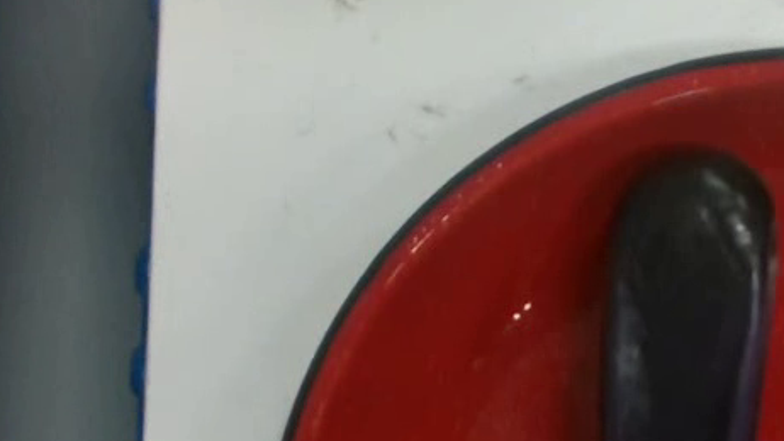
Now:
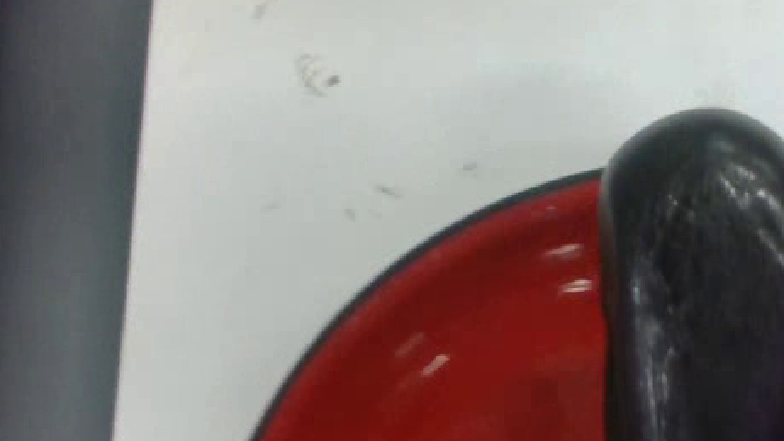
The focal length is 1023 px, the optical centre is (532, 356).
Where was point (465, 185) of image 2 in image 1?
[515, 100]
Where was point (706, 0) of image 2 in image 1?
out of view
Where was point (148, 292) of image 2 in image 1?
[174, 229]
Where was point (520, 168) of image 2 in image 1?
[573, 79]
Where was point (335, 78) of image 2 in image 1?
out of view
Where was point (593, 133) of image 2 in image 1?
[652, 37]
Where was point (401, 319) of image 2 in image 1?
[459, 240]
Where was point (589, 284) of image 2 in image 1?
hidden
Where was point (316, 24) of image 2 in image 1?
out of view
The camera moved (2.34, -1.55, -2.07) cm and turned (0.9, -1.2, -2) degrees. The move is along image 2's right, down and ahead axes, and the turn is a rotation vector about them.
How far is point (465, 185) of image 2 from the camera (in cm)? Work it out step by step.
Same point in image 1: (515, 100)
Lens distortion: small
With the camera's turn undone = (515, 100) rotated by (-0.9, 1.2, 2) degrees = (545, 117)
Shift in x = 545 - 465 = 80 px
Pixels from centre = 545 - 532 = 13 px
Depth = (focal length · move right - pixels from centre · move ahead) / shift = (1023 · 2.34 - 13 · (-2.07)) / 80 = (2393.82 - (-26.91)) / 80 = 2420.73 / 80 = 30.3 cm
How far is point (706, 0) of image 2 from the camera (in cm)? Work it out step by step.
Same point in image 1: out of view, so can't triangulate
Estimated depth ≈ 30.2 cm
